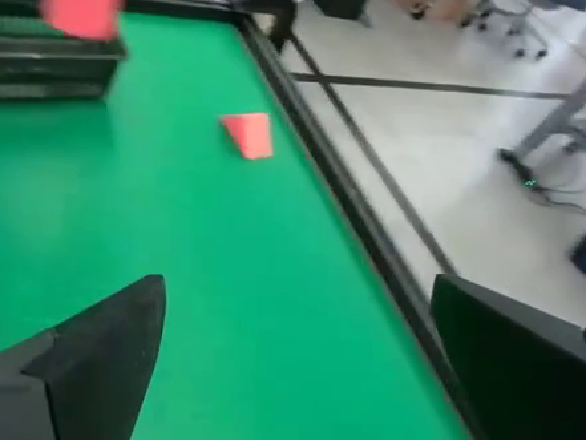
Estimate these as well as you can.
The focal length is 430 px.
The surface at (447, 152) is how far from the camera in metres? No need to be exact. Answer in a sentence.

I'd estimate 2.31 m.

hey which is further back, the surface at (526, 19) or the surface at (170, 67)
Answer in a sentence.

The more distant is the surface at (526, 19).

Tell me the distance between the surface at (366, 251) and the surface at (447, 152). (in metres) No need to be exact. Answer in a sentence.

It's about 2.09 m.

